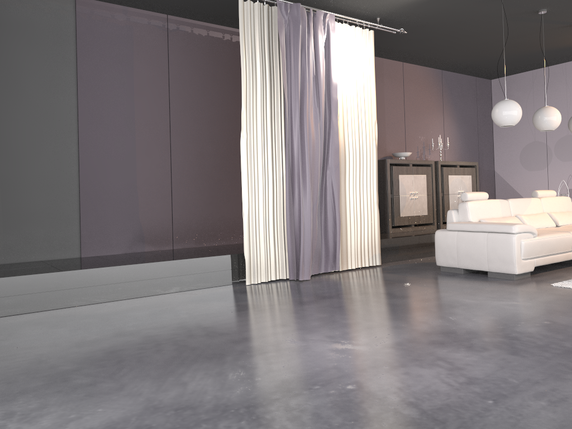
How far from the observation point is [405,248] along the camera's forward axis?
6428 millimetres

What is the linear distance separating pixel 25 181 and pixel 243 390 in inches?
144

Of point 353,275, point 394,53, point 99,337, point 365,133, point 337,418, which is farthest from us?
point 394,53

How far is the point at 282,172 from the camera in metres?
5.13

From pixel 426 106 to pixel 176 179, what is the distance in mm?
4657

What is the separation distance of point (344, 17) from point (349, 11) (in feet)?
0.63

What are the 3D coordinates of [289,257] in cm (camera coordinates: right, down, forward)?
(4, 69, 505)

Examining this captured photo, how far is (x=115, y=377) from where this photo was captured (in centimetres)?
239

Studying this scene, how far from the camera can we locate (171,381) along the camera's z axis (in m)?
2.31

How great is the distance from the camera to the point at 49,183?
16.2 feet

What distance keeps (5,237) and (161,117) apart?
6.59 ft

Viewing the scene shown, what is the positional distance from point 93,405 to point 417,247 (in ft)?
17.0

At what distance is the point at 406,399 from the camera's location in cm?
203

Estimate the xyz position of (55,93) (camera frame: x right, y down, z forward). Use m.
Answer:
(-2.33, -0.98, 5.01)

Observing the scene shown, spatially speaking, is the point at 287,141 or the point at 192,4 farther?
the point at 192,4

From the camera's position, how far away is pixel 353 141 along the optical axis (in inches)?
227

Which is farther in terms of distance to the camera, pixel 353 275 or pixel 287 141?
pixel 353 275

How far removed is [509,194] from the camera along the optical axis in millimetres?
9179

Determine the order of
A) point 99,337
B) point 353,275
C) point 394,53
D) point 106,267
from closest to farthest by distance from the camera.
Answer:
point 99,337 < point 106,267 < point 353,275 < point 394,53

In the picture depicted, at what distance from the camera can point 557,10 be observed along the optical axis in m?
5.92

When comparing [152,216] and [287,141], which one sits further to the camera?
[152,216]

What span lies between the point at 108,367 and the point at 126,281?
187 cm

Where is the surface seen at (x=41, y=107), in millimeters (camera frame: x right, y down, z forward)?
(-2438, -821, 4924)
